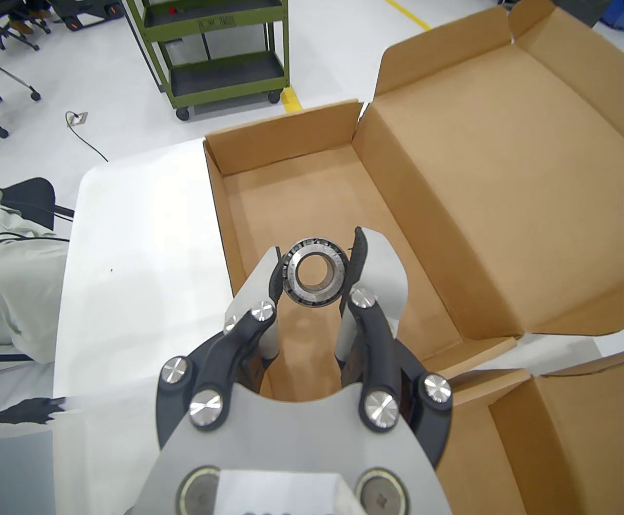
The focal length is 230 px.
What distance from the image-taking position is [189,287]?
270 millimetres

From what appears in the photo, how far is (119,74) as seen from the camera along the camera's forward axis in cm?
152.8

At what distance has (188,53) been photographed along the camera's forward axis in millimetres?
1250

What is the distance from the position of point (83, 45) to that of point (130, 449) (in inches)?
121.98

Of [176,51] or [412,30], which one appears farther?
[412,30]

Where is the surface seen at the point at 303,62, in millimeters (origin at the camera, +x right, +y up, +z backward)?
(-9, 1232, -1486)

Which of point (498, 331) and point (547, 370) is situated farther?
point (498, 331)

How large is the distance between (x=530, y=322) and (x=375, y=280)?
17.9 centimetres

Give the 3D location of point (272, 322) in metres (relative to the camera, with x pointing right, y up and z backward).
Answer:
(-0.012, -0.027, -0.085)

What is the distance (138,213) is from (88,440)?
10.32 inches

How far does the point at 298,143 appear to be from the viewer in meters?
0.320

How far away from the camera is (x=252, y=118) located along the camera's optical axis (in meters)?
1.279

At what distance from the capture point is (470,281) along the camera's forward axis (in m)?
0.208

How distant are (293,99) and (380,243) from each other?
4.910ft

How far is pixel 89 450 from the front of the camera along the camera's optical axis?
0.664 feet

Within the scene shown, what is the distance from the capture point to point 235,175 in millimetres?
332

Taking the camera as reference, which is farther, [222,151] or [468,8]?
[468,8]

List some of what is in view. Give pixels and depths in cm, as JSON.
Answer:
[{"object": "steel roller bearing", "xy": [315, 275], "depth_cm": 26.5}]
